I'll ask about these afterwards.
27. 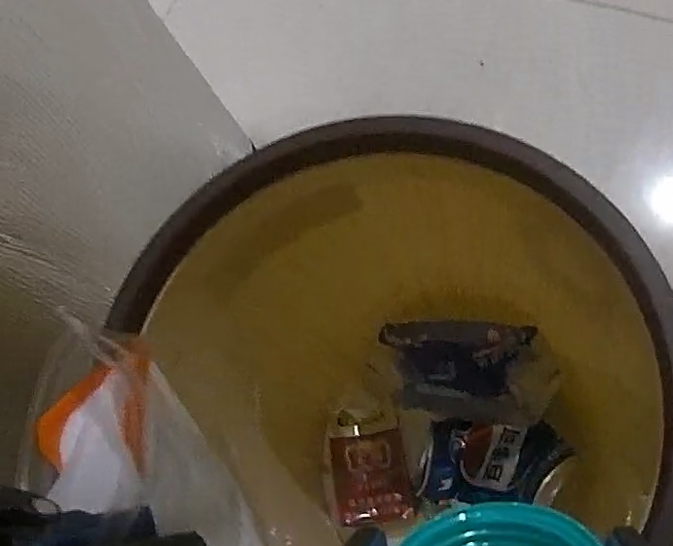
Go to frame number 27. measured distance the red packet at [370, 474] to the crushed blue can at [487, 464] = 8.3 cm
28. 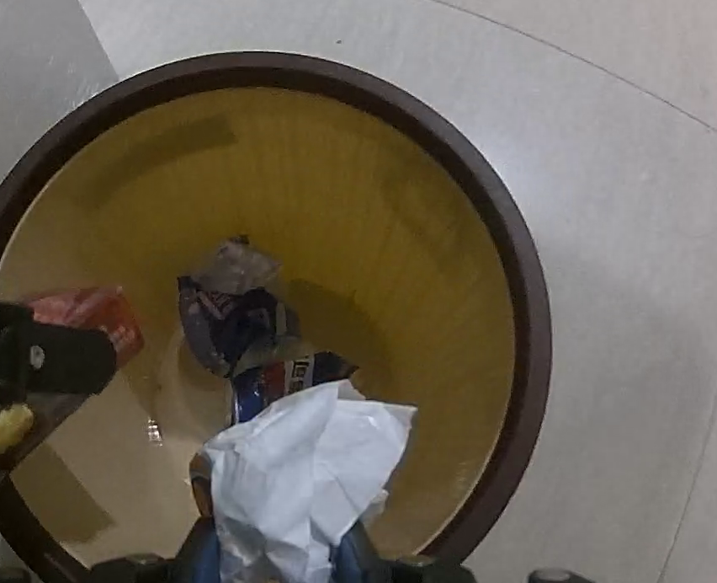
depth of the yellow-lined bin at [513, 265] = 25.5 cm
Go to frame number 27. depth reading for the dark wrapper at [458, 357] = 46.7 cm
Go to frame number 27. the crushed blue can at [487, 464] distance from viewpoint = 45.3 cm
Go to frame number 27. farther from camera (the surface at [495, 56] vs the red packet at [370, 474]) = the surface at [495, 56]
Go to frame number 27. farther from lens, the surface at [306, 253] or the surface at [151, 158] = the surface at [151, 158]
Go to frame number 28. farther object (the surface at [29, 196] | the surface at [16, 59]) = the surface at [16, 59]
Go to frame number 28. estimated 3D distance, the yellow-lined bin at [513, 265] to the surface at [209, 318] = 23.1 cm
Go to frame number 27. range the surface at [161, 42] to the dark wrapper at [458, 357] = 28.5 cm
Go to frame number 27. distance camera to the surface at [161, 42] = 44.6 cm
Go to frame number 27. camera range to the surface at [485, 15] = 63.2 cm
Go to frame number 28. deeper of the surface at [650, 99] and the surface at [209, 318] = the surface at [650, 99]
